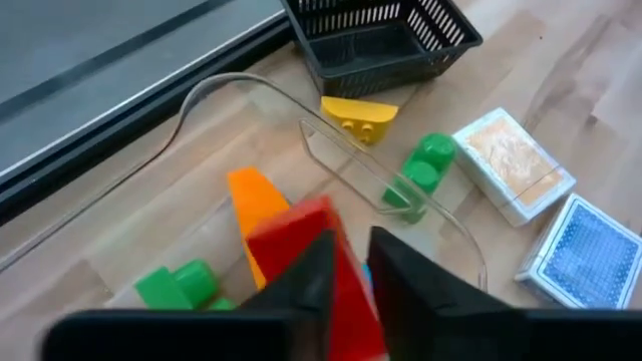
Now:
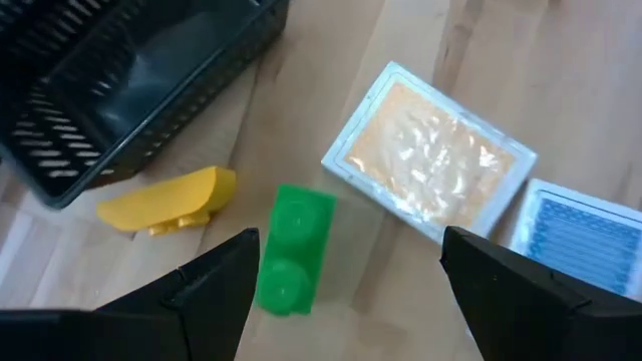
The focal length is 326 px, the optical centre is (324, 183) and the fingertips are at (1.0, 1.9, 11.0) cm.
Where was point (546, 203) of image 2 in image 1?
[580, 207]
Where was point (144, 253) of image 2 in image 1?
[311, 149]
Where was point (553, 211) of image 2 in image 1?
[584, 213]
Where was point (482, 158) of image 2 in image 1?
[543, 170]
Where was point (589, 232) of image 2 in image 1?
[605, 232]
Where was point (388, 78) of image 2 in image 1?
[497, 114]
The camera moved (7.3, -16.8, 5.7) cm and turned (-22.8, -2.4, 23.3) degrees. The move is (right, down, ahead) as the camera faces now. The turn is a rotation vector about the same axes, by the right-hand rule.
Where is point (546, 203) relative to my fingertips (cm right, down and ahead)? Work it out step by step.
In image 1: (580, 207)
Lens distortion: small
Without the rotation = (580, 207) rotated by (22.8, 2.4, -23.3) degrees = (595, -53)
Disparity in y = -53 - 203 = -256 px
Pixels from centre = -53 - 183 = -236 px
Depth = (focal length * move down - pixels from centre * move ahead) / disparity = (326 * (-16.8) - (-236) * 5.7) / (-256) = (-5476.8 - (-1345.2)) / (-256) = -4131.6 / (-256) = 16.1 cm
Right of the camera = (x - centre x) * depth / focal length = (546 - 324) * 16.1 / 326 = 11.0 cm
Down from the camera = (y - centre y) * depth / focal length = (203 - 183) * 16.1 / 326 = 1.0 cm
Offset = (right, down, depth) - fingertips = (11.0, 1.0, 16.1) - (1.0, 1.9, 11.0) = (10.0, -0.9, 5.1) cm
Would closing now pinch that exact spot? no
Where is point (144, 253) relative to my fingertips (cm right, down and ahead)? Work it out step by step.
In image 1: (311, 149)
Lens distortion: small
Without the rotation = (311, 149) rotated by (22.8, 2.4, -23.3) degrees = (281, 15)
Disparity in y = 15 - 253 = -238 px
Pixels from centre = 15 - 183 = -168 px
Depth = (focal length * move down - pixels from centre * move ahead) / disparity = (326 * (-16.8) - (-168) * 5.7) / (-238) = (-5476.8 - (-957.6)) / (-238) = -4519.2 / (-238) = 19.0 cm
Right of the camera = (x - centre x) * depth / focal length = (144 - 324) * 19.0 / 326 = -10.5 cm
Down from the camera = (y - centre y) * depth / focal length = (253 - 183) * 19.0 / 326 = 4.1 cm
Offset = (right, down, depth) - fingertips = (-10.5, 4.1, 19.0) - (1.0, 1.9, 11.0) = (-11.5, 2.2, 8.0) cm
Would closing now pinch that exact spot? no
